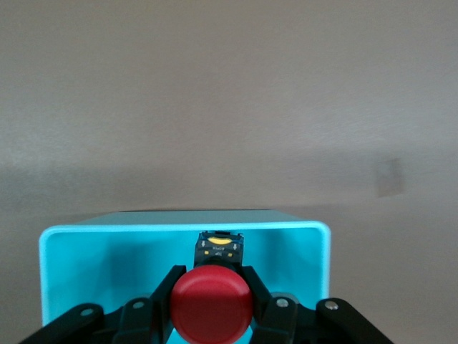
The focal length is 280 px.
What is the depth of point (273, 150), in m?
0.208
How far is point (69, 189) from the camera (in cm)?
19.4
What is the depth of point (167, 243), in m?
0.202
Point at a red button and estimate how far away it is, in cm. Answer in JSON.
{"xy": [212, 309], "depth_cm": 11.9}
